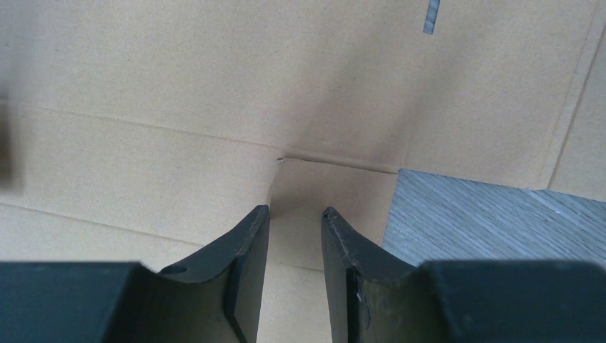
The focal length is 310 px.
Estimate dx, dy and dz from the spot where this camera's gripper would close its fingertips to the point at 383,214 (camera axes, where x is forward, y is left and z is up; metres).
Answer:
(0.003, -0.045, -0.001)

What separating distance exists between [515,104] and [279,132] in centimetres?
10.7

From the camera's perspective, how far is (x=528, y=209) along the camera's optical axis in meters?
0.144

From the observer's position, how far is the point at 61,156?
16.8 centimetres

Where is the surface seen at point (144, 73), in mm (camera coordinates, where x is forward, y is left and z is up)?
(153, 77, 51)

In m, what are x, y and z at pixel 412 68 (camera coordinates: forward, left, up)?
(0.138, -0.051, 0.048)

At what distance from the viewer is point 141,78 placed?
0.504 ft

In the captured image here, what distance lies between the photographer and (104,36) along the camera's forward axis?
0.499ft

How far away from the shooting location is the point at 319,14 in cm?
13.8

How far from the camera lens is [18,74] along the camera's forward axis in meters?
0.162

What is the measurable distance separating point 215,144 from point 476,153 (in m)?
0.125

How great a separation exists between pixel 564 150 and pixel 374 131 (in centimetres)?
8.5

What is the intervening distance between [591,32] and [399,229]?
0.376ft

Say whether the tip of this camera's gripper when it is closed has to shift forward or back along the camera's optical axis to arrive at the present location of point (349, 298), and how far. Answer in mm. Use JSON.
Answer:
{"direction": "back", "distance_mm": 83}

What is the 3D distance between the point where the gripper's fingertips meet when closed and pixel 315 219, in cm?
1.4

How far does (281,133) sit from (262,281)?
0.069m

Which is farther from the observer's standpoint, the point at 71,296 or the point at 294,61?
the point at 294,61

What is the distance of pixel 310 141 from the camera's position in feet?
0.489

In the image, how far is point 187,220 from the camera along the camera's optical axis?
16.6cm

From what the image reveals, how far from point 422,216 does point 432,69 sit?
0.225ft

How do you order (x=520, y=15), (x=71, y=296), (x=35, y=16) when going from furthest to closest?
1. (x=35, y=16)
2. (x=520, y=15)
3. (x=71, y=296)

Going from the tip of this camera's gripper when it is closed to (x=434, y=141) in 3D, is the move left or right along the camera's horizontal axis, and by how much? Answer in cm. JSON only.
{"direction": "right", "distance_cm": 6.6}

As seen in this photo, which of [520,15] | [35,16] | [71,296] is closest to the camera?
[71,296]

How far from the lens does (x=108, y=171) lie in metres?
0.166

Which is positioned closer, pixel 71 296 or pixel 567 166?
pixel 71 296

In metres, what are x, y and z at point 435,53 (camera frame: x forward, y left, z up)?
(0.135, -0.060, 0.054)

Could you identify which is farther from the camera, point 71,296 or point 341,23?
point 341,23
